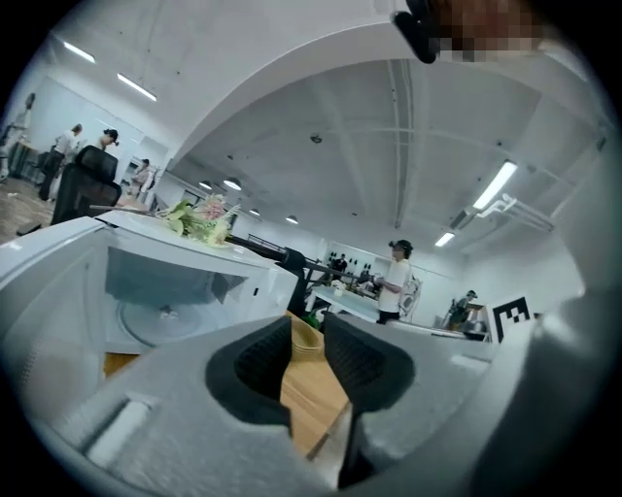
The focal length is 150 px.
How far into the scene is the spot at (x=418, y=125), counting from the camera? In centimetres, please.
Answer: 145.9 centimetres
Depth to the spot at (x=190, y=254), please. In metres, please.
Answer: 0.215 metres
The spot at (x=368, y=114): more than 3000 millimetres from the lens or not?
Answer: No
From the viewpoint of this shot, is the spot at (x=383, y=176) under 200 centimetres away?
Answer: No
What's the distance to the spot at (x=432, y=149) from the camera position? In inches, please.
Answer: 67.1 inches
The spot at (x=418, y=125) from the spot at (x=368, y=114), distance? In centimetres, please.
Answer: 75.0 centimetres
